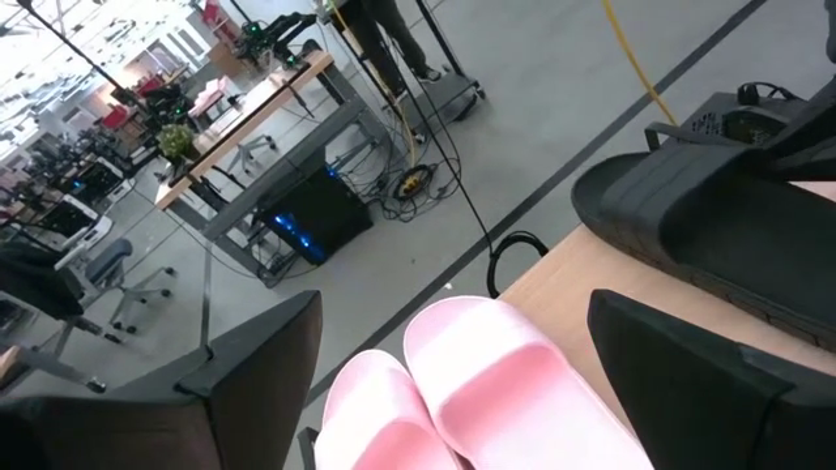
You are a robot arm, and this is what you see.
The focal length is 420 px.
Right or left: which way would the black slide @ (x=726, y=227) need to move to be horizontally centred in the frame? left
Is the pink slide @ (x=520, y=415) positioned left of the gripper? Yes or no? no
Ignoring left and right, is the black slide @ (x=726, y=227) up or down from the pink slide @ (x=520, y=415) in the picture? up
